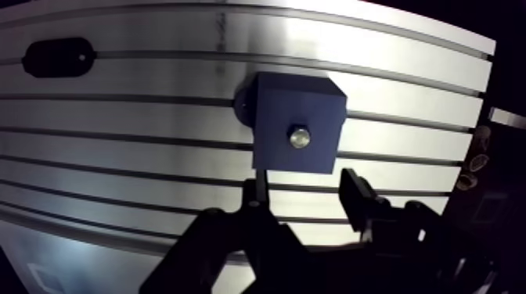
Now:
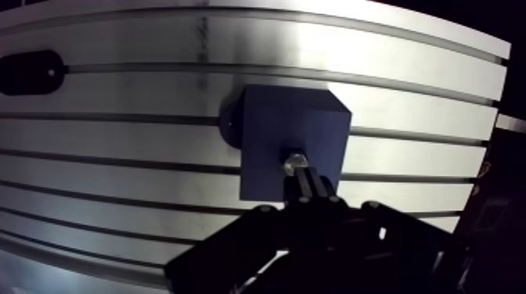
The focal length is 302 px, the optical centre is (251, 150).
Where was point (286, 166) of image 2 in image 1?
[292, 138]
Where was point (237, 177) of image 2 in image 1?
[250, 153]
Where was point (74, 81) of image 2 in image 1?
[103, 66]
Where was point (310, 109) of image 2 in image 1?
[312, 92]
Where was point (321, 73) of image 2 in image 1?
[323, 63]
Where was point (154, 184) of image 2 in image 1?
[173, 158]
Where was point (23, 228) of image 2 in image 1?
[43, 204]
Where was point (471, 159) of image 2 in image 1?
[458, 144]
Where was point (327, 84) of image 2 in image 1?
[327, 73]
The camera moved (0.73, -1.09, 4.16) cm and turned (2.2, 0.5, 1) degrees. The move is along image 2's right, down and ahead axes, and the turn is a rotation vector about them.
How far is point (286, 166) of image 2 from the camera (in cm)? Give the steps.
In image 1: (292, 138)
Lens distortion: small
Without the rotation = (292, 138) rotated by (-2.2, -0.5, -1) degrees = (289, 149)
Parallax in y = 149 - 166 = -17 px
Pixels from centre = 149 - 150 = -1 px
Depth = (focal length × move down - pixels from centre × move ahead) / parallax = (302 × (-1.09) - (-1) × 4.16) / (-17) = (-329.18 - (-4.16)) / (-17) = -325.02 / (-17) = 19.1 cm
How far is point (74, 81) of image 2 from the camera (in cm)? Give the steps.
In image 1: (103, 66)
Lens distortion: too large to triangulate
Estimated depth ≈ 25.8 cm
